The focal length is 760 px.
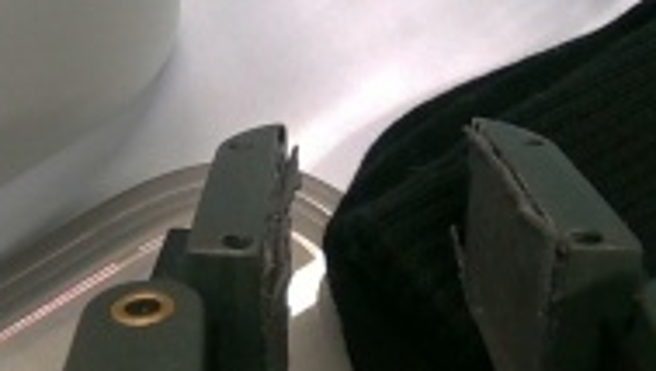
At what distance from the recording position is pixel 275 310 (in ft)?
0.272

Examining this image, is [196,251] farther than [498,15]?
No

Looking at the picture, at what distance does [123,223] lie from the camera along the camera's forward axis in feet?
0.452

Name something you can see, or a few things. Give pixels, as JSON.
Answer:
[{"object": "clear tray", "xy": [19, 286]}]

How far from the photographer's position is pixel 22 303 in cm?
13.1

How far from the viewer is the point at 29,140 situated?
0.134 m

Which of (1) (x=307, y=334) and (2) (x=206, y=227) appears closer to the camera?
(2) (x=206, y=227)

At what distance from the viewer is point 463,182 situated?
118mm

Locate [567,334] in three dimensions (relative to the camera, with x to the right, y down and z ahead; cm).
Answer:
(2.4, 1.5, 7.7)

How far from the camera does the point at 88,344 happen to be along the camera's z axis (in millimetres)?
64

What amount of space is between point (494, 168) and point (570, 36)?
90mm

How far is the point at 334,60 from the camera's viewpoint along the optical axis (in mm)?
163

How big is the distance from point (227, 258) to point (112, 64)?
7.3 centimetres

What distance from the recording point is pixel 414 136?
13.4cm

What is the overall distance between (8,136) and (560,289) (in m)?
0.096

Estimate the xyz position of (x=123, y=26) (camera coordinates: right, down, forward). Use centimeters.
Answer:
(-3.6, -2.8, 12.9)

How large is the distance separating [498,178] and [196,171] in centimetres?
6.9

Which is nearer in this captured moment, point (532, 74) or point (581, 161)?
point (581, 161)
